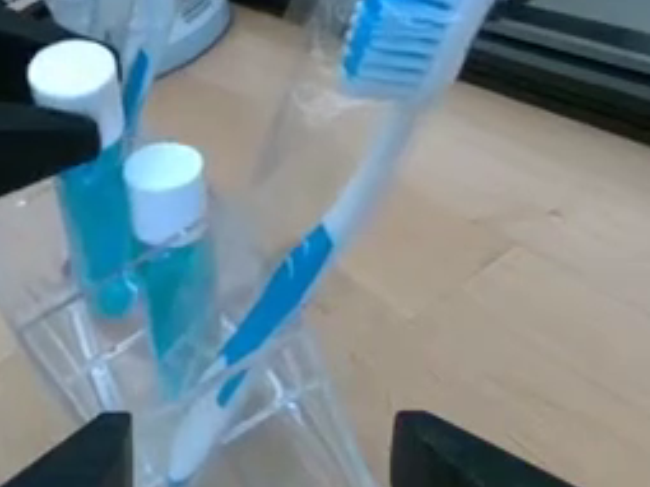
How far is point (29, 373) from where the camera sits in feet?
1.059

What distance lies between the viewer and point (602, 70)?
0.348 metres

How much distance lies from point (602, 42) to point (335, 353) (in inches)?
7.23

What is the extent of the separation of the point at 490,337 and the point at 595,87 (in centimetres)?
11.8

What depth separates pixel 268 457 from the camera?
0.851 feet

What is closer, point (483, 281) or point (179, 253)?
point (179, 253)

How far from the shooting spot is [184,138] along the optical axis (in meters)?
0.441

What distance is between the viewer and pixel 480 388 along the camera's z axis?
25.9cm

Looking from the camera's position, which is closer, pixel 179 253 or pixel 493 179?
pixel 179 253

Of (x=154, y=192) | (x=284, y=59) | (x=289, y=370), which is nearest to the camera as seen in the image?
(x=154, y=192)

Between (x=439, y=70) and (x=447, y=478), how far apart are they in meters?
0.068

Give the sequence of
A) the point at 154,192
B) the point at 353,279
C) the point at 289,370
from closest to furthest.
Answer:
the point at 154,192, the point at 289,370, the point at 353,279

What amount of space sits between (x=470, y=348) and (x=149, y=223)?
13.0cm

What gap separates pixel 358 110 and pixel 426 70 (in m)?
0.019

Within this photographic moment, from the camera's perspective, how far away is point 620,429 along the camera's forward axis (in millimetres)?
236

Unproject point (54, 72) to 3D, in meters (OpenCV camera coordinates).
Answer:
(-0.063, -0.040, 0.187)

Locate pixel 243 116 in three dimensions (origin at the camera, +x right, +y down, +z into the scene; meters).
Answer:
(-0.045, -0.067, 0.438)

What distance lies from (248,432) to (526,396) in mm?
87

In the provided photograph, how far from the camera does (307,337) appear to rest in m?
0.296

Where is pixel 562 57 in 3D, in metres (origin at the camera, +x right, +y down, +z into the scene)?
(0.094, -0.075, 0.364)

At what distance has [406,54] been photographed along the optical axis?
13.1 cm

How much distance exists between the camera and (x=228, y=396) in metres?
0.200
